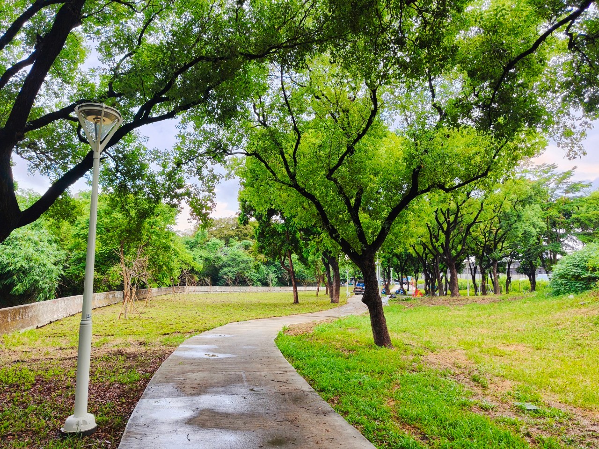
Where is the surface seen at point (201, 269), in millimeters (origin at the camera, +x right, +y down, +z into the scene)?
(-11269, 5137, 39219)

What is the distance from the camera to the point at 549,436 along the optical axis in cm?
409

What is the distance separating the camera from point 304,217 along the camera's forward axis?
1110cm

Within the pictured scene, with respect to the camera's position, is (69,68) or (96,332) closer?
(69,68)

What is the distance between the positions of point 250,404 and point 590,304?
12862mm

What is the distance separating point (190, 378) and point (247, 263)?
152 feet

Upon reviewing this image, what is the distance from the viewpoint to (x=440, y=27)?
565cm

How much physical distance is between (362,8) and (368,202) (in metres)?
5.76

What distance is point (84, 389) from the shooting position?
412 centimetres

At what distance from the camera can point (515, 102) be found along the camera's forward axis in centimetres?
654

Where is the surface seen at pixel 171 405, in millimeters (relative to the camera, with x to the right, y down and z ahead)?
(-1755, 2470, 4660)

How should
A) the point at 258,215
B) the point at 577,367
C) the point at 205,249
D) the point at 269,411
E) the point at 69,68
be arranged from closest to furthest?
the point at 269,411, the point at 577,367, the point at 69,68, the point at 258,215, the point at 205,249

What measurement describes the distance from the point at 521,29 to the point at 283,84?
5553 mm

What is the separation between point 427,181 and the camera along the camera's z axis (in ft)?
29.4

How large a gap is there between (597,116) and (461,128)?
241cm

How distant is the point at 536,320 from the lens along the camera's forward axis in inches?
463

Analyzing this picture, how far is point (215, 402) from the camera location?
482cm

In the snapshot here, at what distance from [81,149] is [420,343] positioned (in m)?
11.0

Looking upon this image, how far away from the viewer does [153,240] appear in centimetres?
2617

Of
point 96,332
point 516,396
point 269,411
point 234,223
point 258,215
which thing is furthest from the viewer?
point 234,223

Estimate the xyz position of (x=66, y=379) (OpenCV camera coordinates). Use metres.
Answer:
(-4.28, 2.85, 6.28)

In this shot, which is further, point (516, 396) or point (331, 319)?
point (331, 319)

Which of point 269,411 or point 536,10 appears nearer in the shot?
point 269,411
